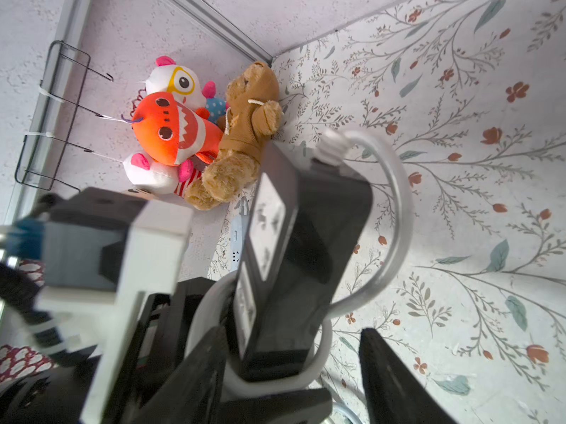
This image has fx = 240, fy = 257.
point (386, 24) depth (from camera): 339 mm
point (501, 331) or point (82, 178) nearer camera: Point (501, 331)
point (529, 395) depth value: 168 mm
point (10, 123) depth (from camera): 441 mm
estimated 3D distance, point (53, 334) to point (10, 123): 564 mm
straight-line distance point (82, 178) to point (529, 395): 699 mm
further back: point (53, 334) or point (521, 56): Point (521, 56)
